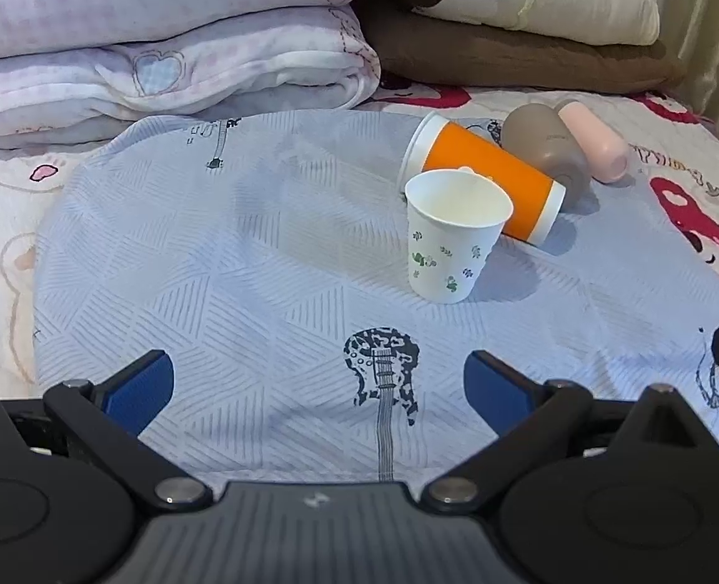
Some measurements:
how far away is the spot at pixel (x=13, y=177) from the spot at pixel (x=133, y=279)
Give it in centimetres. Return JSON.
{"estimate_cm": 29.6}
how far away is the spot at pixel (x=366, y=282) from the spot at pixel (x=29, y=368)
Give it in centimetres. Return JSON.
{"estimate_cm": 28.0}
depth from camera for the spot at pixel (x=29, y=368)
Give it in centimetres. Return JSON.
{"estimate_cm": 29.7}
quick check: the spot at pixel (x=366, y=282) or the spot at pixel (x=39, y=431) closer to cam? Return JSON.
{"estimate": "spot at pixel (x=39, y=431)"}
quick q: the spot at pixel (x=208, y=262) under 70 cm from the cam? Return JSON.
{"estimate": true}
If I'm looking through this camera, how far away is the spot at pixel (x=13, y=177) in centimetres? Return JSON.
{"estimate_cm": 44.2}
